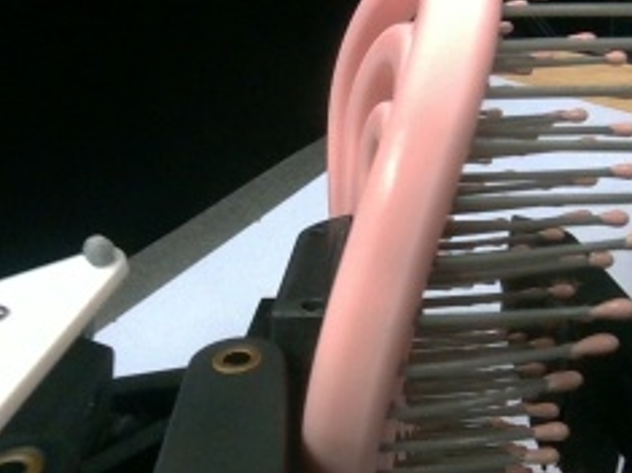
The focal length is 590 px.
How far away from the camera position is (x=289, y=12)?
145.6 cm

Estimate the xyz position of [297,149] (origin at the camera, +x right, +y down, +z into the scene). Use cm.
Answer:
(-4.7, -24.4, 164.7)

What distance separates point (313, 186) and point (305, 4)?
1137mm

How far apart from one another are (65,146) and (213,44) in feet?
1.310

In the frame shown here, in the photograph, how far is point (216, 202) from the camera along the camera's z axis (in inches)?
62.58

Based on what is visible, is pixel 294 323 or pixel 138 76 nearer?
pixel 294 323

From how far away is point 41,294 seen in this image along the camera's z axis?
14.1cm

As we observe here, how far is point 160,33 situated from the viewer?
1306mm

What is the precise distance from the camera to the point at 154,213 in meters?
1.492

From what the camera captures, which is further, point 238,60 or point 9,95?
point 238,60

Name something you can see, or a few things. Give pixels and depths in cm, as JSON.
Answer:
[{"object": "pink hairbrush", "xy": [396, 267], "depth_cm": 5.7}]

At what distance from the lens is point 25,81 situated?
3.919 ft

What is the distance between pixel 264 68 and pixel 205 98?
0.562ft

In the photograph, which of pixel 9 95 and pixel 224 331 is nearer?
pixel 224 331

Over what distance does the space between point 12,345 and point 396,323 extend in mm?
102

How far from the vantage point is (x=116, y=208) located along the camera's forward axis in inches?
56.11

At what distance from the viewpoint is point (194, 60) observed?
1.375 meters

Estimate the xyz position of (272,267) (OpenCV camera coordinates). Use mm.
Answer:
(-28, 21, 412)
